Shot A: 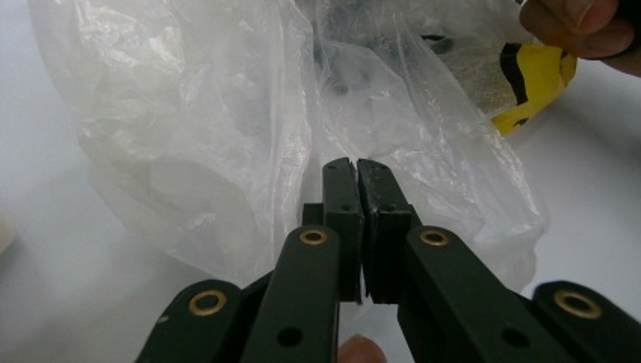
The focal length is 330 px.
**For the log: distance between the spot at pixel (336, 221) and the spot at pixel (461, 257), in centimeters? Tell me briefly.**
Around 2.7 centimetres, point to point.

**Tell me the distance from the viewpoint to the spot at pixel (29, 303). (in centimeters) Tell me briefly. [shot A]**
Close to 9.5 centimetres.

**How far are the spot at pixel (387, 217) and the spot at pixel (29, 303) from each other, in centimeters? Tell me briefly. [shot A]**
10.6 centimetres or so.

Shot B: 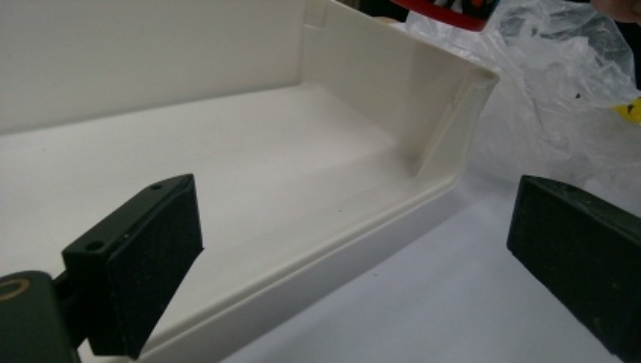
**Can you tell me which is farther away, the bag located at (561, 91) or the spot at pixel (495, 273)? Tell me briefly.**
Looks like the bag located at (561, 91).

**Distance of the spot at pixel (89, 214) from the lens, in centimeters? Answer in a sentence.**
Its depth is about 17.2 centimetres.

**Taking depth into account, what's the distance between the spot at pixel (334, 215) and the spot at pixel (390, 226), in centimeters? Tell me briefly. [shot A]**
Somewhere around 1.3 centimetres.

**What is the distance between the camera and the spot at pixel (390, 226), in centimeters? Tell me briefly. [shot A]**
Looks like 7.4 centimetres.

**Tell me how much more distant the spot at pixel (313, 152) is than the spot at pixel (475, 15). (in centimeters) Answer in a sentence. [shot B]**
My estimate is 7.4 centimetres.

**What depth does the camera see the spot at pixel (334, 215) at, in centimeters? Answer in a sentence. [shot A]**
Its depth is about 7.5 centimetres.

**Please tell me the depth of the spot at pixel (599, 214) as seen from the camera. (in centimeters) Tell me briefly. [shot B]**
About 7.1 centimetres.

